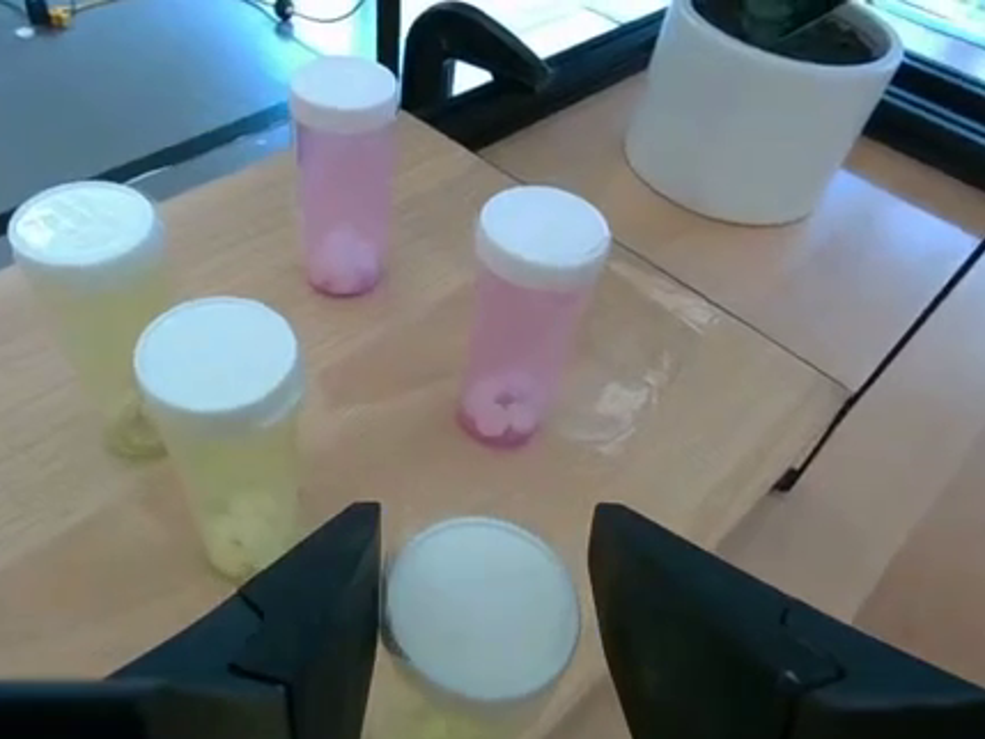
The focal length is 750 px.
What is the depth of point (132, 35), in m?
2.321
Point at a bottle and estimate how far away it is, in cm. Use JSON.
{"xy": [343, 88], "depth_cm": 17.8}
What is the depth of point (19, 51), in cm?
219.7
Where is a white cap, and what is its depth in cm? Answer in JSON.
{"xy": [540, 228], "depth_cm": 14.9}
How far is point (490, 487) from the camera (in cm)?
18.4
